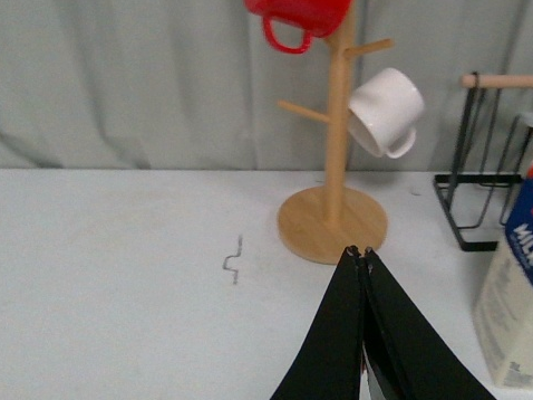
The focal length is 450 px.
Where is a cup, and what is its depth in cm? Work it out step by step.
Location: (388, 104)
Edges: (356, 139), (418, 92)
Apparent size = √((418 - 356)² + (139 - 92)²) = 78 px
Real size ≈ 8.3 cm
Distance = focal length × real size / apparent size = 450 × 8.3 / 78 = 47.9 cm
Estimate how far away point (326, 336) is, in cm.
7.1
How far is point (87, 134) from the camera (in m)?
0.561
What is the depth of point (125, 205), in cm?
54.7
